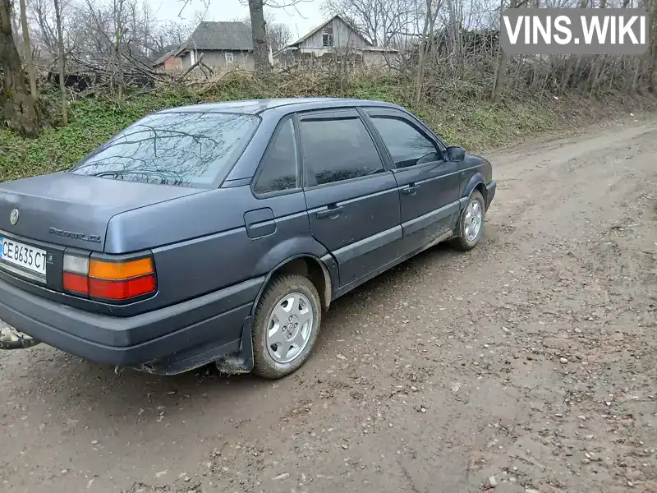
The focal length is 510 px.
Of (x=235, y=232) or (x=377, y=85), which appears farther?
(x=377, y=85)

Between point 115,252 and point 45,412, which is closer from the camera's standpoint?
point 115,252

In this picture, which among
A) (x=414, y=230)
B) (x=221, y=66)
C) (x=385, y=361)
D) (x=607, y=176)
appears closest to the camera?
(x=385, y=361)

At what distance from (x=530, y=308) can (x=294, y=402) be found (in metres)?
2.23

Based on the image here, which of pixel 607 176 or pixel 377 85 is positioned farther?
pixel 377 85

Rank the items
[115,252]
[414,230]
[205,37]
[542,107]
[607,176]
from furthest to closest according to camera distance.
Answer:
[205,37]
[542,107]
[607,176]
[414,230]
[115,252]

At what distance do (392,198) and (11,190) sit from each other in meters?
2.63

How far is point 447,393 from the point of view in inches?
122

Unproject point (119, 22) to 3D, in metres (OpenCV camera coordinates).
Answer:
(-4.56, -4.88, 11.12)

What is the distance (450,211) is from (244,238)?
2.78 m

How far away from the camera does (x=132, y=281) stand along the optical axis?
7.96 ft

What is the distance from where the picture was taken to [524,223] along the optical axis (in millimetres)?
6656

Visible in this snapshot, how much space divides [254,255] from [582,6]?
2027 cm

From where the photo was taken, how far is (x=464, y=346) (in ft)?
12.0

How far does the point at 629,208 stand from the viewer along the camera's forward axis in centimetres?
713

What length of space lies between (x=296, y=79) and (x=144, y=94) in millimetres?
4047

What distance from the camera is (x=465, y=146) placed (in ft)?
44.4

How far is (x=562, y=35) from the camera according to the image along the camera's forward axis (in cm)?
1881

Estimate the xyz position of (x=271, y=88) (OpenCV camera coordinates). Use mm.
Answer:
(-1458, -4038, 13031)

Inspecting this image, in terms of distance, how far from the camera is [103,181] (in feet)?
10.2

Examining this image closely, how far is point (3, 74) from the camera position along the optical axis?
8.89 m

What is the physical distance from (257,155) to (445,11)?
602 inches

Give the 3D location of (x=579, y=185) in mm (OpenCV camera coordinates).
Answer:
(4315, -1052, 8773)
